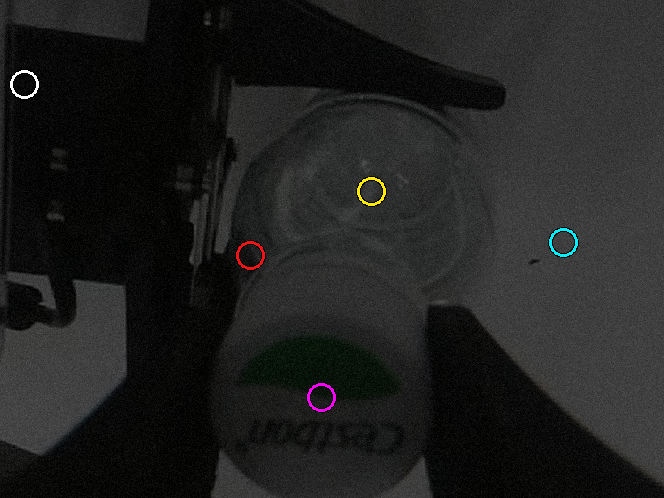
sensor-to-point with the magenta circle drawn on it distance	0.102 m
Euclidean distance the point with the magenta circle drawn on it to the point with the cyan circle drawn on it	0.190 m
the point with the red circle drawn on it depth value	0.166 m
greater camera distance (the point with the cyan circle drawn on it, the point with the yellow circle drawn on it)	The point with the cyan circle drawn on it
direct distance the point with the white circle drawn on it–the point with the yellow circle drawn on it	0.083 m
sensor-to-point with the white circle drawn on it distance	0.172 m
